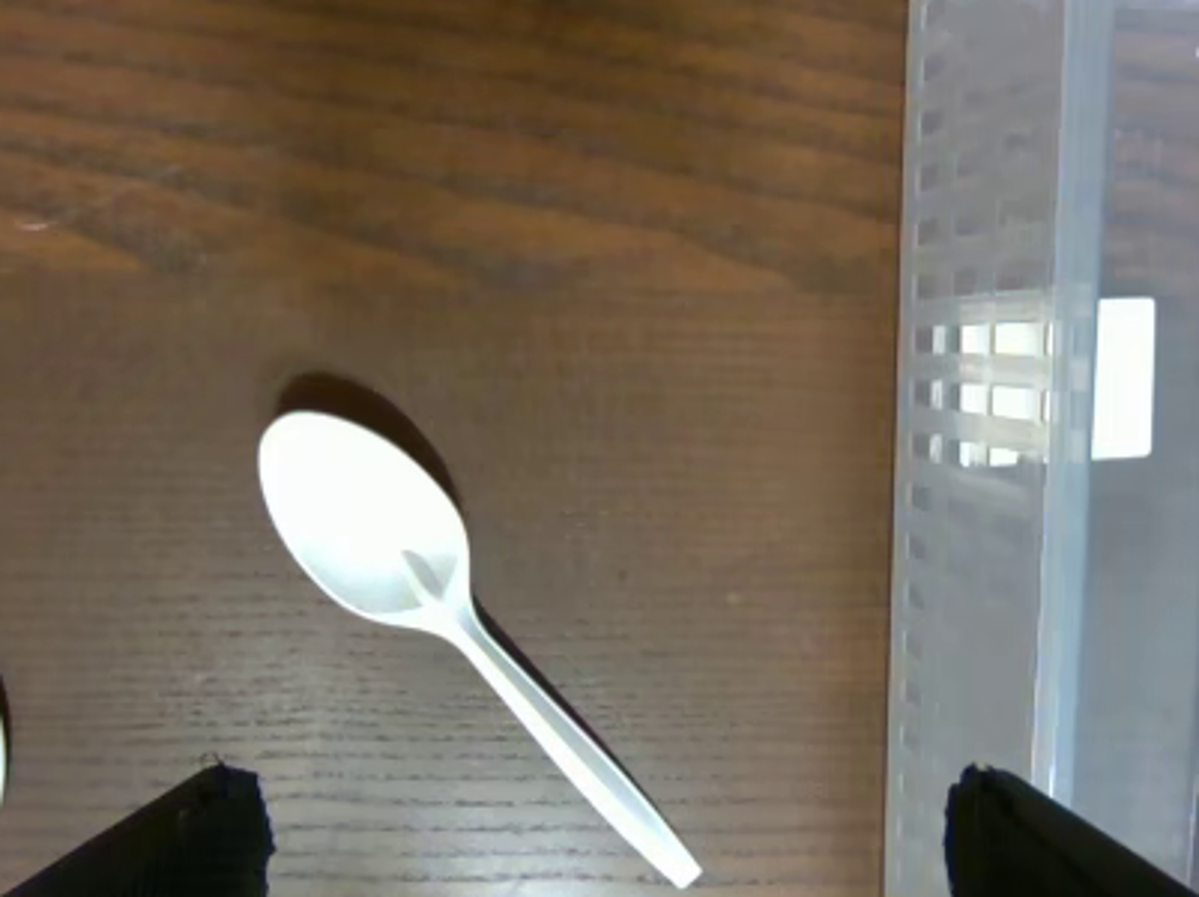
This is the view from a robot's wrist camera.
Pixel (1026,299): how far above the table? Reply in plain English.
Its height is 6.5cm.

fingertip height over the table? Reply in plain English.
The drop is 16.1cm.

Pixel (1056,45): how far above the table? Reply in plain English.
Its height is 7.3cm.

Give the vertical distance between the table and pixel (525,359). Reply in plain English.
Its height is 0.0cm.

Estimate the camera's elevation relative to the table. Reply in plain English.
The camera is at 25.0cm.

